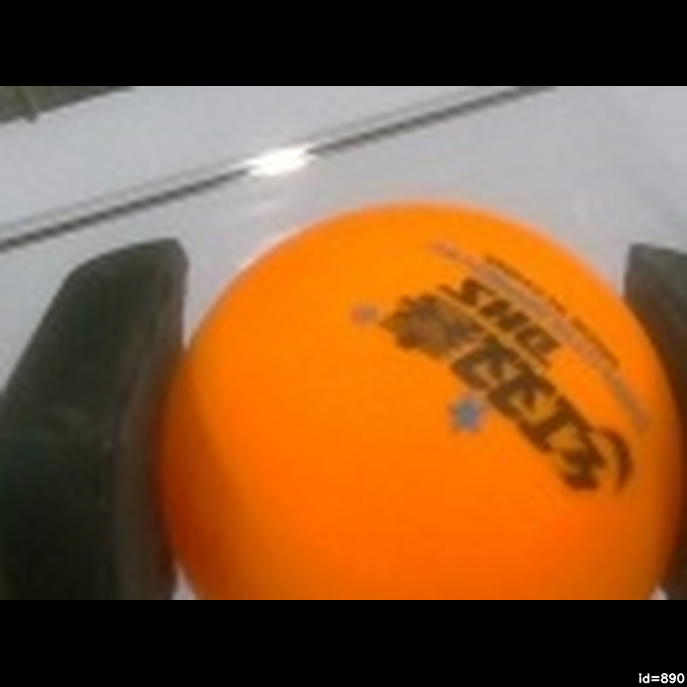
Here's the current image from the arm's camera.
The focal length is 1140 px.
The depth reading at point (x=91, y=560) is 70 mm.
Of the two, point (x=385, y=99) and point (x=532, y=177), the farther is point (x=385, y=99).
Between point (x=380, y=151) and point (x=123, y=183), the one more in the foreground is point (x=380, y=151).
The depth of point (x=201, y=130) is 294 mm.
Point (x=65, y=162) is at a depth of 286 mm.
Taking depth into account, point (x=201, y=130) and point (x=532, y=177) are 111 mm apart.
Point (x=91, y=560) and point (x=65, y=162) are 231 mm apart.
